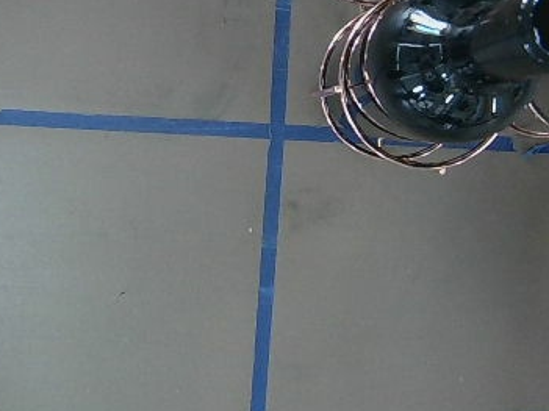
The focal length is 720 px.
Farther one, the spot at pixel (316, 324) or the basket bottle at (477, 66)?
the spot at pixel (316, 324)
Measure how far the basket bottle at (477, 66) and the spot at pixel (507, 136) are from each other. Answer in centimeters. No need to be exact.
22cm
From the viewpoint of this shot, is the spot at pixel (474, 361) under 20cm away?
no
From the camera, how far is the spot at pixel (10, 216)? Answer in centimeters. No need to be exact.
45cm
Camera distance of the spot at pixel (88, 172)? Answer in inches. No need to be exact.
18in
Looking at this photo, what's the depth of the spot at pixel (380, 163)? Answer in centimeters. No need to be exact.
47cm
